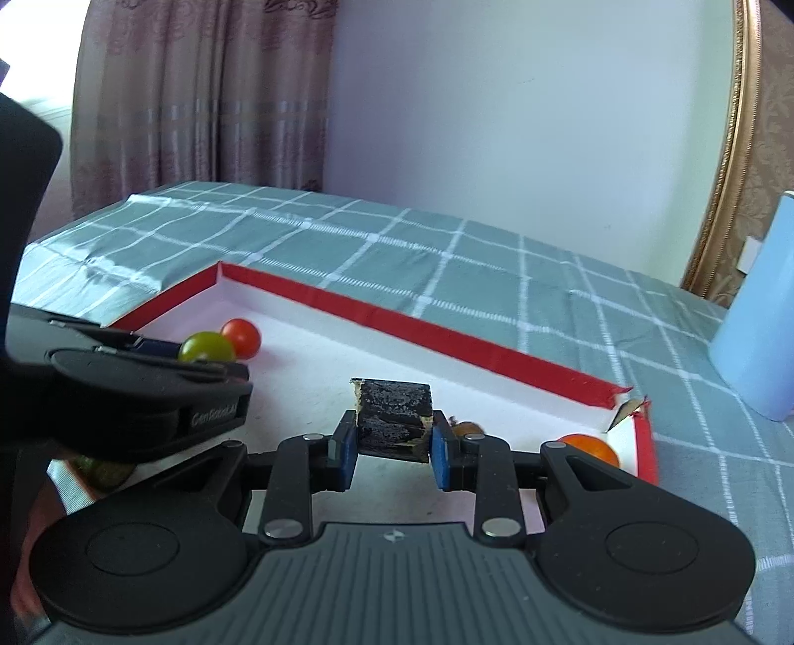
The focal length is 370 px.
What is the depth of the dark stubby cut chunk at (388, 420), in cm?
13.9
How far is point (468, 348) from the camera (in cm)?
22.7
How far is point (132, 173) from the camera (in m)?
0.728
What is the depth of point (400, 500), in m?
0.164
